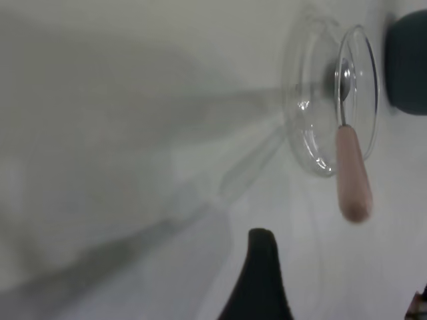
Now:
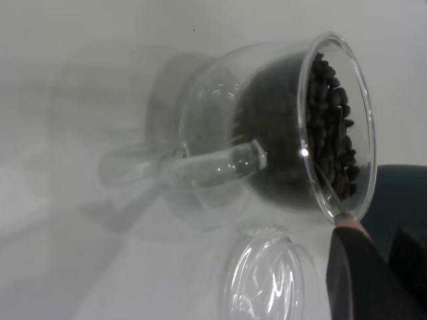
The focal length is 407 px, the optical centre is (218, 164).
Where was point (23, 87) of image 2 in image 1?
out of view
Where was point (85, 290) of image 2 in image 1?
out of view
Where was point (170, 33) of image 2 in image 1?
out of view
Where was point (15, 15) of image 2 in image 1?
out of view
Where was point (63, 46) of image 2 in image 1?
out of view
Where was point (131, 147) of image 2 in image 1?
out of view
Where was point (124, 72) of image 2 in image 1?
out of view
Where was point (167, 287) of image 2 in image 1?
[237, 23]
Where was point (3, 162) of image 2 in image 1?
out of view
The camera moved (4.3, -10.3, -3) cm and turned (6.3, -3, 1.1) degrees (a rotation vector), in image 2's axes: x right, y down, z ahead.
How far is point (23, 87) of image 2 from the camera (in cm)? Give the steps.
Match in image 1: out of view, so can't triangulate
Estimated depth ≈ 15.8 cm
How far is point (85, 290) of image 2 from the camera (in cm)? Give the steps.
Match in image 1: out of view, so can't triangulate
Estimated depth ≈ 17.3 cm
